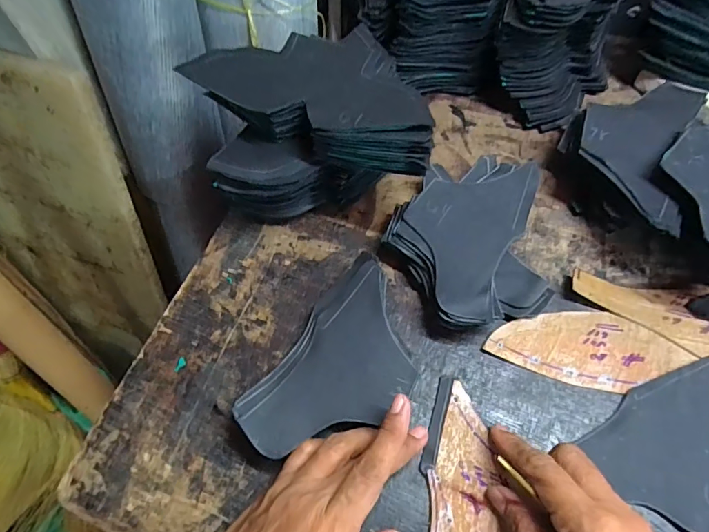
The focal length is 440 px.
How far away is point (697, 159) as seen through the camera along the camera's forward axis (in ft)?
1.077

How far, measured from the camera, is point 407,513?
28.1 cm

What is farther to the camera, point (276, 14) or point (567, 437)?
point (276, 14)

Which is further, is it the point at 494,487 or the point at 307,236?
the point at 307,236

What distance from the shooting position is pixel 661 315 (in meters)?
0.336

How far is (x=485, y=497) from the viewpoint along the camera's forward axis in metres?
0.279

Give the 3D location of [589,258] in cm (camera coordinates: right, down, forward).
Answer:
(19.4, -0.6, 36.6)

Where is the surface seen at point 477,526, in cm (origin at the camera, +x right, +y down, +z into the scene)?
(7.6, 16.1, 27.2)

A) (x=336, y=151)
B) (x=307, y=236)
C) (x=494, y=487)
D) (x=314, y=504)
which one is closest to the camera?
(x=314, y=504)

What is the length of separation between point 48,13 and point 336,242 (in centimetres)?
32.4

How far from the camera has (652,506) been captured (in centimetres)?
27.6

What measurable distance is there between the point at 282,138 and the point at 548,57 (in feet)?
0.892

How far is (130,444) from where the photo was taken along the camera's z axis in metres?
0.306

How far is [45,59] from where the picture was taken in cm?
39.8

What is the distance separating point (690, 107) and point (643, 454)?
28.1cm

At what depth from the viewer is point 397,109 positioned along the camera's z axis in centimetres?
31.1

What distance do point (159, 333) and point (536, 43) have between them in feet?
1.353

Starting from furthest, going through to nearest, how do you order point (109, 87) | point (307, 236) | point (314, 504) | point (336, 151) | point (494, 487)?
point (109, 87) → point (307, 236) → point (336, 151) → point (494, 487) → point (314, 504)

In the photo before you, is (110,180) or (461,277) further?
(110,180)

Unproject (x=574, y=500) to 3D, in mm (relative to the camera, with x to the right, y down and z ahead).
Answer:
(111, 118, 223)

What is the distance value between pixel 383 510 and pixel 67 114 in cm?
42.6

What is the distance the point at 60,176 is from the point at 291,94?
310 mm

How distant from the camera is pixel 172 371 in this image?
0.331 m
